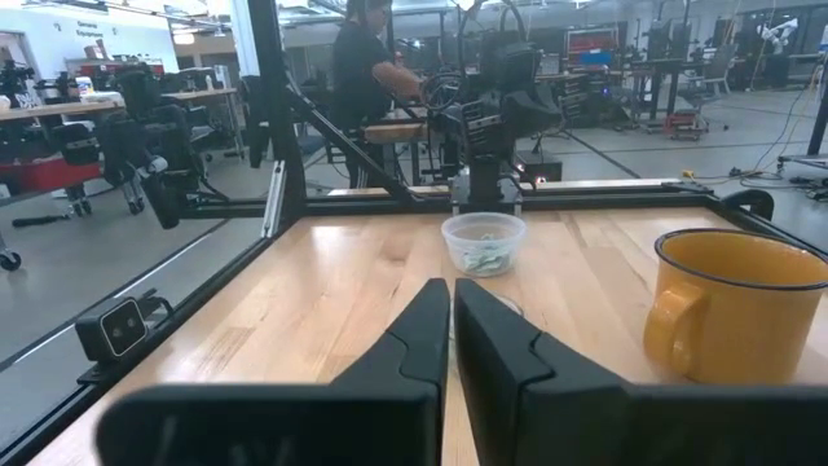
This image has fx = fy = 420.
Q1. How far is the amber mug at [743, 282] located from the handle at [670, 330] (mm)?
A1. ~55 mm.

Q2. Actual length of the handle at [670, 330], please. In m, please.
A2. ~0.060 m.

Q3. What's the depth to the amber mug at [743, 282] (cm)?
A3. ~27.6 cm.

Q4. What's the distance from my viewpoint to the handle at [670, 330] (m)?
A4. ~0.290 m.

